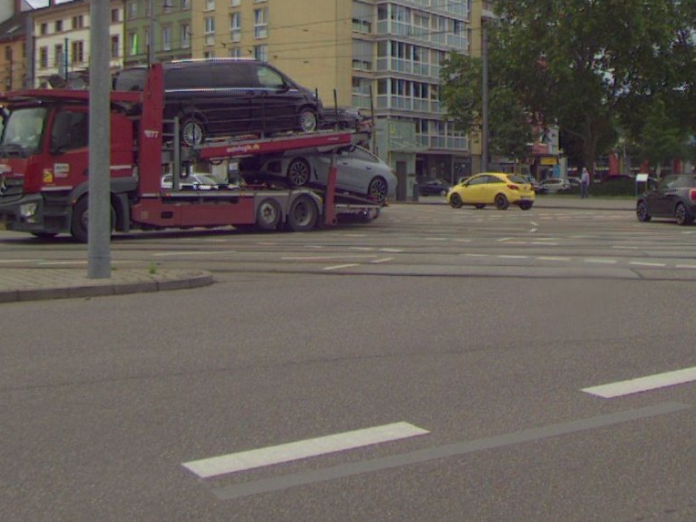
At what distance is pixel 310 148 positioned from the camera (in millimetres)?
22217

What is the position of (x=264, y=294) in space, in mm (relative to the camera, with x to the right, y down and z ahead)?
(-869, 325, 9359)

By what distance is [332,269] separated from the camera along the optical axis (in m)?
11.2

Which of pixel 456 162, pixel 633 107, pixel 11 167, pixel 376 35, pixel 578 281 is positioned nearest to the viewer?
pixel 578 281

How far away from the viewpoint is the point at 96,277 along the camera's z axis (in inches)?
386

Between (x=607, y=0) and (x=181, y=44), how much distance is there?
3474 cm

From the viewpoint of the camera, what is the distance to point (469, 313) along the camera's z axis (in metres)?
8.32

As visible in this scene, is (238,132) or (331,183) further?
(331,183)

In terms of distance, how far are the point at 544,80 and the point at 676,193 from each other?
1890 inches

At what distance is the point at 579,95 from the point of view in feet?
197

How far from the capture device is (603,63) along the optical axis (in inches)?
2730

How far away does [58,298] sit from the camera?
8720mm

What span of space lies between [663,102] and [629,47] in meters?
4.66

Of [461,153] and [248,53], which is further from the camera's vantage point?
[461,153]

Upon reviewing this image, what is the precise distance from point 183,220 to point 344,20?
45987 mm

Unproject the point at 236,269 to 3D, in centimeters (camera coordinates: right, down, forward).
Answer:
(-135, 9, 1089)

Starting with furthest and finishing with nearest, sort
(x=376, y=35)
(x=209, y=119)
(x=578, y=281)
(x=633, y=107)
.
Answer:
(x=376, y=35)
(x=633, y=107)
(x=209, y=119)
(x=578, y=281)

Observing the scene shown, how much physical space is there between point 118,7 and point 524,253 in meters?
71.9

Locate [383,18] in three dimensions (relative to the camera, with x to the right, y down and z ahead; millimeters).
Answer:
(2643, -17365, 65739)

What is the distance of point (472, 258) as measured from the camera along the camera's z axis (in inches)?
490

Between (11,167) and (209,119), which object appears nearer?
(11,167)

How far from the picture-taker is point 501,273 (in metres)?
11.1

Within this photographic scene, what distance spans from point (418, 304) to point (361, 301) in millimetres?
558
